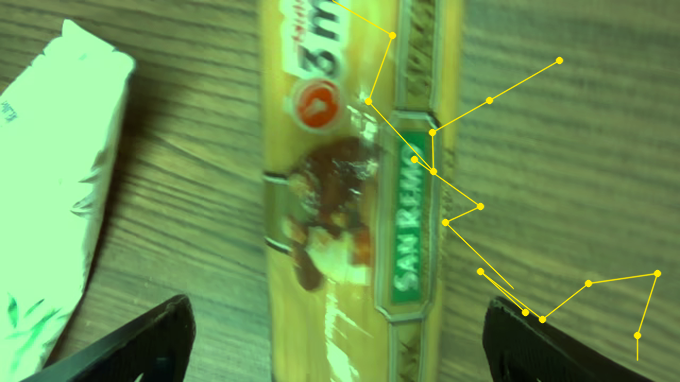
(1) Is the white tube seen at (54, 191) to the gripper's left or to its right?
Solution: left
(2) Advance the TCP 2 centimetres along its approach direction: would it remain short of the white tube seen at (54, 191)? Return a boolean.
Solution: true
